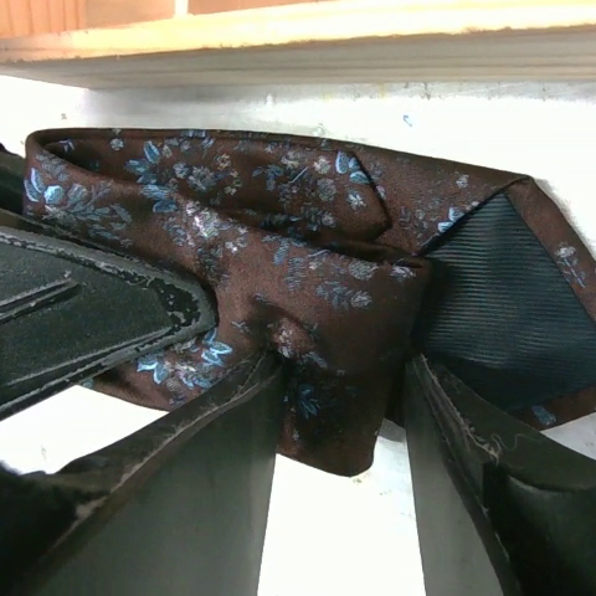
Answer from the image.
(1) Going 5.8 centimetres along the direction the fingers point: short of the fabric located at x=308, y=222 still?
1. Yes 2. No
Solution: 2
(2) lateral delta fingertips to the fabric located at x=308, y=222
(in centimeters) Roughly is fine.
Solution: 1 centimetre to the left
